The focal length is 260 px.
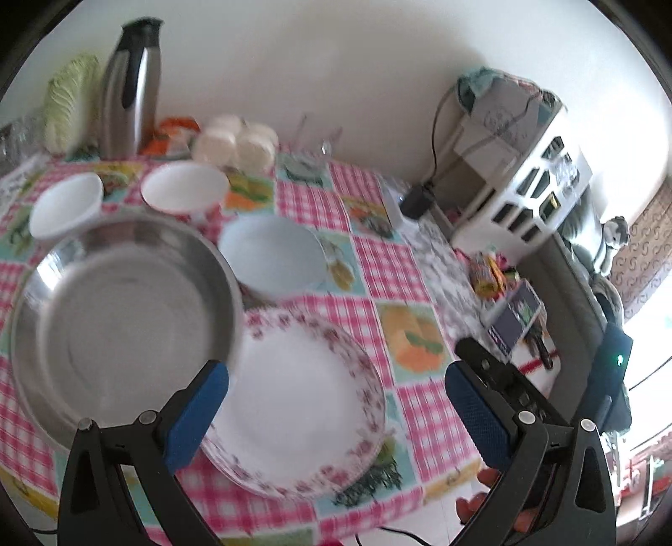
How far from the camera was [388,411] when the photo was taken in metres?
0.257

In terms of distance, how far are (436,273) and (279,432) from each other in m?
0.388

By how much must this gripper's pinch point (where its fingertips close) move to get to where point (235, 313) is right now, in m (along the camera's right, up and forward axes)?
(-0.076, 0.015, 0.056)

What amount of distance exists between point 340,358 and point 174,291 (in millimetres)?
177

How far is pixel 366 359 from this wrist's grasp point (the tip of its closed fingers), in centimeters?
13.4

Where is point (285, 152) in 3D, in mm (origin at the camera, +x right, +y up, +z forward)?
(-111, 308, 517)

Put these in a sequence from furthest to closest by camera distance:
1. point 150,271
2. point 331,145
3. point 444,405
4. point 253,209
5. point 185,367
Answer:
1. point 331,145
2. point 253,209
3. point 444,405
4. point 150,271
5. point 185,367

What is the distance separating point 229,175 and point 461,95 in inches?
24.43

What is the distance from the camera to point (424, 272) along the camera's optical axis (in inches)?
17.50

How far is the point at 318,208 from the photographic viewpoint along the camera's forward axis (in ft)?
1.379

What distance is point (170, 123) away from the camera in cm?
35.7

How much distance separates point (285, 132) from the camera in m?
0.541

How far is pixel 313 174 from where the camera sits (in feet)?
1.572

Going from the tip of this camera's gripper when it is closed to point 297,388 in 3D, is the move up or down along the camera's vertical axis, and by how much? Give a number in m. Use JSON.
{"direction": "down", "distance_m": 0.060}

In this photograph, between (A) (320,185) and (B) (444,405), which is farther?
(A) (320,185)

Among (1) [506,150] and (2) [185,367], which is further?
(1) [506,150]

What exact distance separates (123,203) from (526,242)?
99.0cm

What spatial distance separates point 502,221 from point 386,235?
14.70 inches

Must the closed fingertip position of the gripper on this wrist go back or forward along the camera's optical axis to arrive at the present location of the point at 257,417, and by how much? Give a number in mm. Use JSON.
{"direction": "forward", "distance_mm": 68}

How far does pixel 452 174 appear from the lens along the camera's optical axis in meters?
0.699

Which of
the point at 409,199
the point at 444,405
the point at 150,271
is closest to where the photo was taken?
the point at 150,271

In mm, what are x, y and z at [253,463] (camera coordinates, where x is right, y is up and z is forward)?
(-67, -144, 169)

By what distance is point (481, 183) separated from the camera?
0.734m

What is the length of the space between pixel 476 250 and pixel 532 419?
2.064 ft

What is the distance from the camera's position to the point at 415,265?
0.443 metres

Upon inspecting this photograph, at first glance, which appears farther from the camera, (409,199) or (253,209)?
(409,199)

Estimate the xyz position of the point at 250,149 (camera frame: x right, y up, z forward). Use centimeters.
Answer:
(-14.0, 23.0, 36.6)
